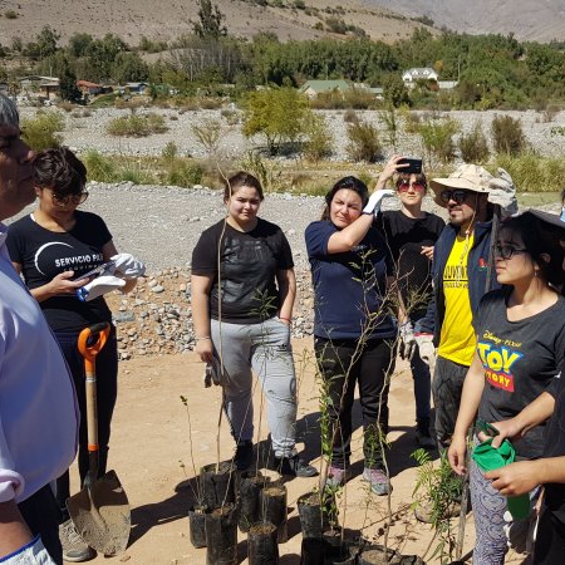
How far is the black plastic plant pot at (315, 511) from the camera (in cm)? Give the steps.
Opposite edges: (314, 490), (314, 537)
Physical span ≈ 21.7 cm
Span in the image = 537 - 490 = 47 px
Focal length ≈ 750 px
Depth = focal length × physical span / span in the image = 750 × 21.7 / 47 = 346.3 cm
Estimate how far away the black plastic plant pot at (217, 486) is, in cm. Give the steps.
Opposite edges: (214, 463), (214, 509)
Physical span ≈ 23.6 cm
Span in the image = 509 - 463 = 46 px
Depth = focal length × physical span / span in the image = 750 × 23.6 / 46 = 384.8 cm
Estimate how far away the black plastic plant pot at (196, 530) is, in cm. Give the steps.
Opposite edges: (196, 506), (197, 548)
Physical span ≈ 20.6 cm
Span in the image = √((197 - 196)² + (548 - 506)²) = 42 px
Depth = focal length × physical span / span in the image = 750 × 20.6 / 42 = 367.9 cm
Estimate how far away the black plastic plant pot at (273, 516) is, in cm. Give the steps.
Opposite edges: (279, 482), (278, 541)
Physical span ≈ 28.7 cm
Span in the image = √((279 - 278)² + (541 - 482)²) = 59 px
Depth = focal length × physical span / span in the image = 750 × 28.7 / 59 = 364.8 cm
